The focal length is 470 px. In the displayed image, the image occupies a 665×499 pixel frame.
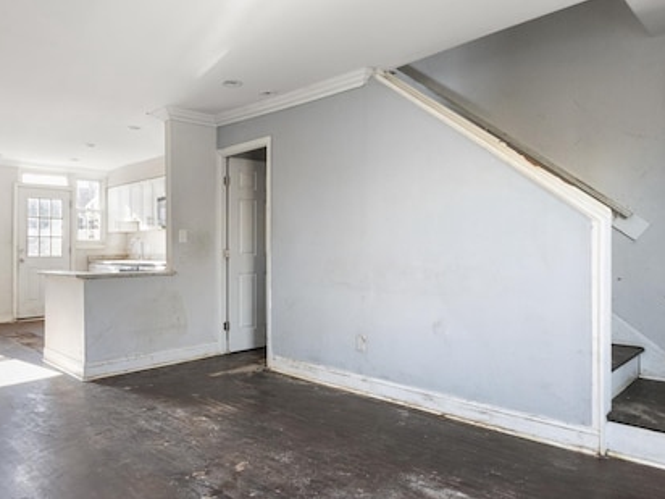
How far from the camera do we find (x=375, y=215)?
356 cm

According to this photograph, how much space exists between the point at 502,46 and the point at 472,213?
1.77m

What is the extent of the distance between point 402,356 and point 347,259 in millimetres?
861

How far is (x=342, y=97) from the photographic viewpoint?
3.77 meters

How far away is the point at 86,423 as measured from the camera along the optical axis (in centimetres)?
286

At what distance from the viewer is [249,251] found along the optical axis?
502cm

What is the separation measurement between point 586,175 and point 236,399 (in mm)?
3031

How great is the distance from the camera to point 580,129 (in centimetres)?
357

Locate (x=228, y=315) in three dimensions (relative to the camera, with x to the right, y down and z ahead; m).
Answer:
(-1.10, 0.69, 4.84)

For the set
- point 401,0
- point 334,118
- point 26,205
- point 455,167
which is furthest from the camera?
point 26,205

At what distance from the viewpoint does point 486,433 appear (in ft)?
9.24

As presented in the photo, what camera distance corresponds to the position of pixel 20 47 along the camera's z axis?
9.90ft

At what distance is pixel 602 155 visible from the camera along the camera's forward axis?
3479mm

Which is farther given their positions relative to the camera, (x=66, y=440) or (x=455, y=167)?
(x=455, y=167)

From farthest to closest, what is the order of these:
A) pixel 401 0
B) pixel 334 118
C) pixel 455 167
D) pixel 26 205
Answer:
pixel 26 205 > pixel 334 118 > pixel 455 167 > pixel 401 0

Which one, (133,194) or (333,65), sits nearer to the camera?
(333,65)

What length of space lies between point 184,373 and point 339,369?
1403 mm

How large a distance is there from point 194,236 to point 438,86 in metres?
2.68

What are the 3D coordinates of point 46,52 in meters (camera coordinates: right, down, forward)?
(-1.93, -1.32, 3.10)

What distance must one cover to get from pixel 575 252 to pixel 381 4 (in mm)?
1715

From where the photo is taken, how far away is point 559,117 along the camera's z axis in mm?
3671

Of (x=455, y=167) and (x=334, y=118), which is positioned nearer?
(x=455, y=167)

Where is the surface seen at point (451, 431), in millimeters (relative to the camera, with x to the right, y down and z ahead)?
(706, 1099, 2831)
